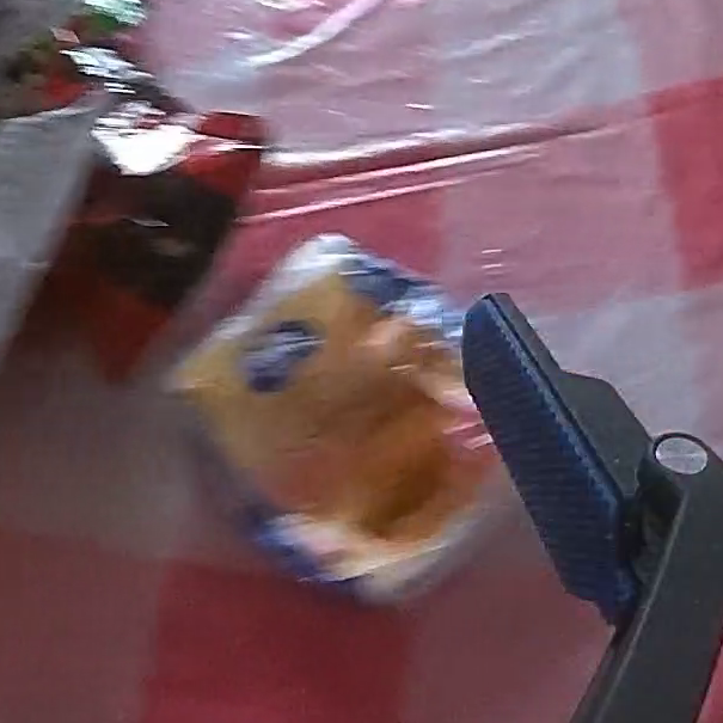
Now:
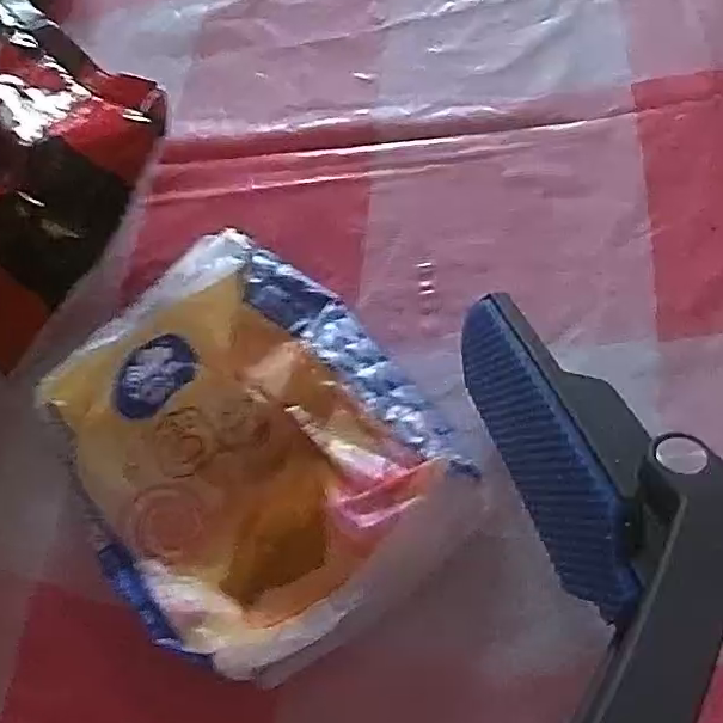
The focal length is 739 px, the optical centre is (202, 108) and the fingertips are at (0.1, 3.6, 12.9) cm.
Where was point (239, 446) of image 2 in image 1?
[359, 404]
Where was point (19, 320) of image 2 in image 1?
[131, 331]
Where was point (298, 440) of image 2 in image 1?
[409, 393]
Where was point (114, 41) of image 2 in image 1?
[190, 89]
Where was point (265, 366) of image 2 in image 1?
[374, 336]
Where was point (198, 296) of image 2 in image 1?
[309, 289]
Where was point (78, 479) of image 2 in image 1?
[213, 455]
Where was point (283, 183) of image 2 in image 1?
[366, 196]
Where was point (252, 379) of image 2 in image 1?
[365, 348]
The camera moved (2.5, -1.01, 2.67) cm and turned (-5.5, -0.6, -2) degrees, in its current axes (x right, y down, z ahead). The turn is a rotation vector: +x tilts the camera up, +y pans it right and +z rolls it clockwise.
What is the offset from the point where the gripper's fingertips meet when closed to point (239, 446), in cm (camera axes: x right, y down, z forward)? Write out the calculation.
Match in image 1: (359, 404)
Lens distortion: large, but it has little effect on this depth
With the camera's turn undone = (359, 404) rotated by (5.5, 0.6, 2) degrees = (353, 330)
Disparity in y = 330 − 446 = -116 px
Pixels from centre = 330 − 108 = 222 px
Depth = (focal length × move down − pixels from centre × move ahead) ÷ disparity = (739 × (-1.01) − 222 × 2.67) ÷ (-116) = (-746.39 − 592.74) ÷ (-116) = -1339.13 ÷ (-116) = 11.5 cm
Right of the camera ≈ 0.6 cm
Down from the camera ≈ 5.7 cm
From the fingertips = (right, down, depth) − fingertips = (0.6, 5.7, 11.5) − (0.1, 3.6, 12.9) = (0.5, 2.1, -1.4) cm
If I closed now, would that point be between the fingertips? maybe
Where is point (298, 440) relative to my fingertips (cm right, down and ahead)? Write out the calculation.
Match in image 1: (409, 393)
Lens distortion: large, but it has little effect on this depth
With the camera's turn undone = (409, 393) rotated by (5.5, 0.6, 2) degrees = (402, 322)
Disparity in y = 322 − 440 = -118 px
Pixels from centre = 322 − 108 = 214 px
Depth = (focal length × move down − pixels from centre × move ahead) ÷ disparity = (739 × (-1.01) − 214 × 2.67) ÷ (-118) = (-746.39 − 571.38) ÷ (-118) = -1317.77 ÷ (-118) = 11.2 cm
Right of the camera ≈ 1.6 cm
Down from the camera ≈ 5.5 cm
From the fingertips = (right, down, depth) − fingertips = (1.6, 5.5, 11.2) − (0.1, 3.6, 12.9) = (1.5, 1.9, -1.7) cm
If I closed now, would that point be between the fingertips? maybe
